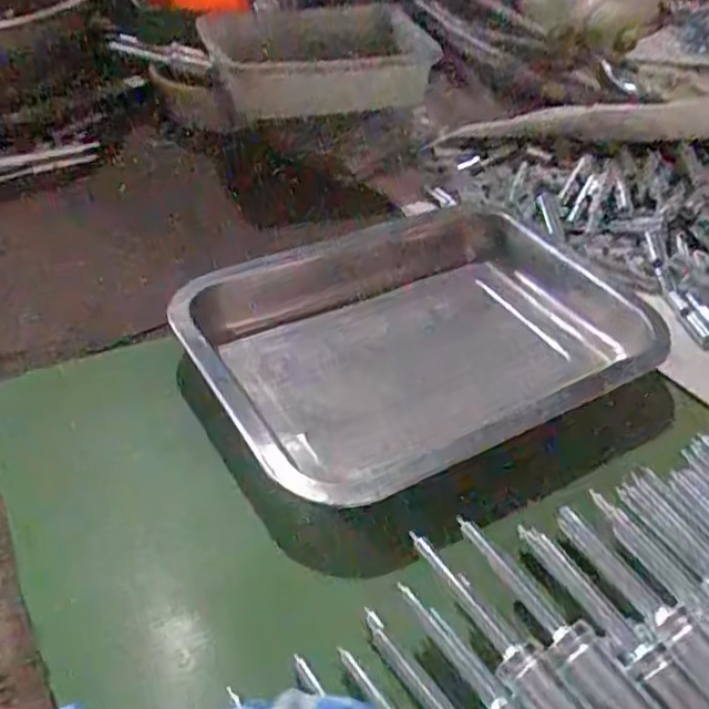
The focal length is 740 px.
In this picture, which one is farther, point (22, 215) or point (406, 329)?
point (22, 215)

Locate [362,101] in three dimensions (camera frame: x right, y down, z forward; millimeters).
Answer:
(6, -193, 565)

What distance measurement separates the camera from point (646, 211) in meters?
0.538

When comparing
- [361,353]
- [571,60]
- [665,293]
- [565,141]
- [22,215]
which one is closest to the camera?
[361,353]

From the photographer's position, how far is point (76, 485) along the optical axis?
0.456m

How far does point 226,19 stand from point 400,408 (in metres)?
0.391

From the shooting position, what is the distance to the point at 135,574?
1.580ft

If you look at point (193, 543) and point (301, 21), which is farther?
point (301, 21)

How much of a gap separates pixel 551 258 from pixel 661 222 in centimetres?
10.2

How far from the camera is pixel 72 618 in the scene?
474 mm

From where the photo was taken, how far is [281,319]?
46.4 centimetres

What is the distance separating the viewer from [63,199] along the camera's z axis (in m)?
0.616

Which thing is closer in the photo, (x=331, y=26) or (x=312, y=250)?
(x=312, y=250)

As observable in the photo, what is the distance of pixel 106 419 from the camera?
0.438 meters

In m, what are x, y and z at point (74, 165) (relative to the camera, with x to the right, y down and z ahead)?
(-0.226, -0.152, 0.597)

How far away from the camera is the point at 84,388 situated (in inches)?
16.70

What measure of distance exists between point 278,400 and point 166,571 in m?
0.153

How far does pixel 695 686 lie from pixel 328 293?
0.985 feet

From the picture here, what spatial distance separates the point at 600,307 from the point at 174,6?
476 millimetres

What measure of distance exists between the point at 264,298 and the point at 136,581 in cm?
20.3

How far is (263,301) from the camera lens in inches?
17.91

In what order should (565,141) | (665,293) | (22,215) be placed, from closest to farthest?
(665,293) → (565,141) → (22,215)

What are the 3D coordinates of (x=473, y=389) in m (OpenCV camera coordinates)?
(0.072, 0.021, 0.449)
